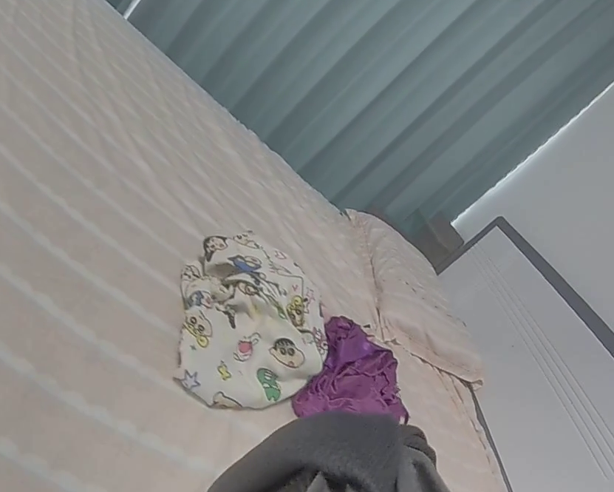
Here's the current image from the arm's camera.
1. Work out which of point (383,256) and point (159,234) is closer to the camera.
point (159,234)
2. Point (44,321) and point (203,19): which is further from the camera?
point (203,19)
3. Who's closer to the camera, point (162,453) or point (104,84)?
point (162,453)
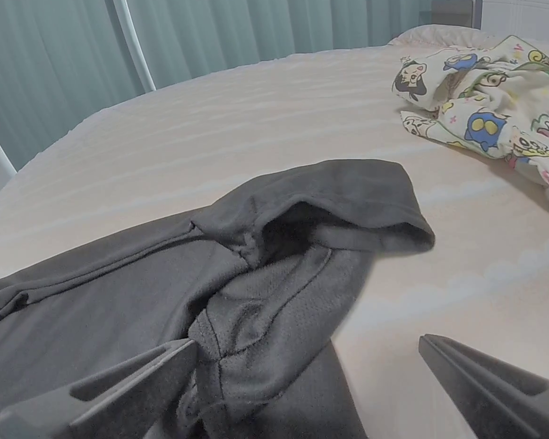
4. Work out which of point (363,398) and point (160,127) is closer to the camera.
point (363,398)
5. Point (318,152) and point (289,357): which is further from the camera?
point (318,152)
